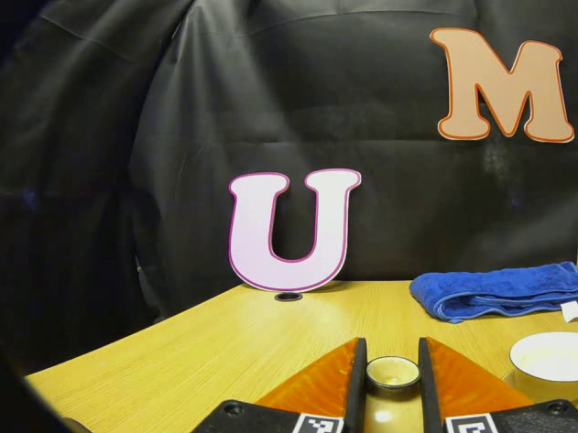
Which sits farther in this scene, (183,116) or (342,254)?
(183,116)

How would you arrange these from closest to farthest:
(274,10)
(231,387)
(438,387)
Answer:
(438,387), (231,387), (274,10)

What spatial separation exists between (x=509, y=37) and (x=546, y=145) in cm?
35.7

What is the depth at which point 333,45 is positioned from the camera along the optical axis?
651 millimetres

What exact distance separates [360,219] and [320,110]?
323mm

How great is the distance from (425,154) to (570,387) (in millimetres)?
606

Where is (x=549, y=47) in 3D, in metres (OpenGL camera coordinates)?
(0.627, 0.537, -0.419)

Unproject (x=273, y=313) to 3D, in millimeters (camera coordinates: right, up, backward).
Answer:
(-35, -180, -469)

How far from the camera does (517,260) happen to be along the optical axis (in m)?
0.547

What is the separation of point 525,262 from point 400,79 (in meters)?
0.609

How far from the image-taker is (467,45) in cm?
48.4

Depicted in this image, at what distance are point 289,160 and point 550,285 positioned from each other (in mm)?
664

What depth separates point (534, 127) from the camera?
47.2cm

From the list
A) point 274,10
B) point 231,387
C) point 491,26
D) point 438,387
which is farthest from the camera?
point 274,10

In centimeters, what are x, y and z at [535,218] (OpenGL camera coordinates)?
(58.0, -0.9, -52.0)

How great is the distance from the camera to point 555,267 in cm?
42.0

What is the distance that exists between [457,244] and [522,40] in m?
0.662

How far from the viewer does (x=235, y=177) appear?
0.786 metres

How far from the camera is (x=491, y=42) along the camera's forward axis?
1.574 ft

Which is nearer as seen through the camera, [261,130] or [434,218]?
[434,218]

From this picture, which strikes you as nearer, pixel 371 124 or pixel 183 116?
pixel 371 124

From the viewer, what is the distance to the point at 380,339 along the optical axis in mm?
333

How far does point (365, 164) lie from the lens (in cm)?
65.5
